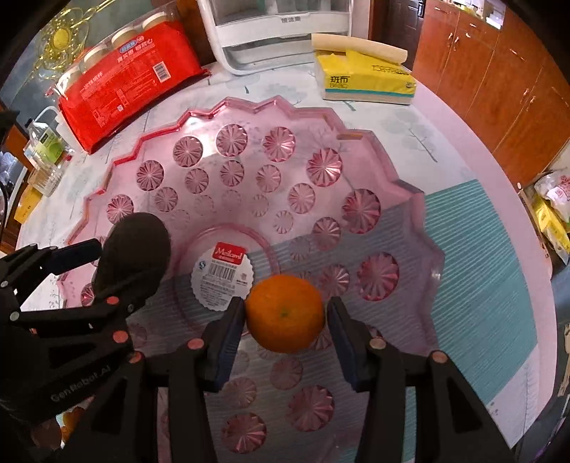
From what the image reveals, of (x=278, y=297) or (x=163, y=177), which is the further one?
(x=163, y=177)

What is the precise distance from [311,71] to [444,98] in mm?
1707

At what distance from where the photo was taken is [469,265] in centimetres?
15.2

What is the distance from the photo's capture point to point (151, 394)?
5.4 centimetres

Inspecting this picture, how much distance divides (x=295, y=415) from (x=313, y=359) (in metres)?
0.037

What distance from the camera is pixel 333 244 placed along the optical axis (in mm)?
146

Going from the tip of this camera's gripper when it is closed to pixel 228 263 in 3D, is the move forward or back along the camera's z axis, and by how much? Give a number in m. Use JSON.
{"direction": "forward", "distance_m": 0.041}

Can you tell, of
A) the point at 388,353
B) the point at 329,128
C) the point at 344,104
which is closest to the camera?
the point at 388,353

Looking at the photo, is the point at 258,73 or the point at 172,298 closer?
the point at 172,298

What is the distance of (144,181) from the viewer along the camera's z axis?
166mm

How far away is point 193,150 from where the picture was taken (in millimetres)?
172

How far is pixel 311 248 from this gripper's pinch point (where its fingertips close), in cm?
4.8

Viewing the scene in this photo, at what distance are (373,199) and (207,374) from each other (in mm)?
128

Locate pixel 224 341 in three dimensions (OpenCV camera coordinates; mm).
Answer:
(-25, 39, 81)

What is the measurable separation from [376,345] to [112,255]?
165 mm

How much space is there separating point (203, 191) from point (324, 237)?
0.115m

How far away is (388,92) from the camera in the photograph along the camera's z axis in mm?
221

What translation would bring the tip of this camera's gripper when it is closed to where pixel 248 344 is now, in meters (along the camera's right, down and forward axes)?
(-0.028, 0.036, 0.016)

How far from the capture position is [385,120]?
0.739ft

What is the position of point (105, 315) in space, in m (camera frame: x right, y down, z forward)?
(-0.085, 0.033, 0.072)

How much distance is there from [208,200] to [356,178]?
127 mm

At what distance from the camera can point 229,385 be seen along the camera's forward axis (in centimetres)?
12.0

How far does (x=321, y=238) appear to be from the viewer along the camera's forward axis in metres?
0.154

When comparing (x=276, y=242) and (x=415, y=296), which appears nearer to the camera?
(x=415, y=296)

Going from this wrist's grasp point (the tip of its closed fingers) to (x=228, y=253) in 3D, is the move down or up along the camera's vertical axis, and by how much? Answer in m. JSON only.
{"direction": "up", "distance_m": 0.030}

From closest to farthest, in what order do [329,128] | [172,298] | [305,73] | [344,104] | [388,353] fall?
[388,353] → [329,128] → [172,298] → [344,104] → [305,73]

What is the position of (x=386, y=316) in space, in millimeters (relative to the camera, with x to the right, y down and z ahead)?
(53, 38, 102)
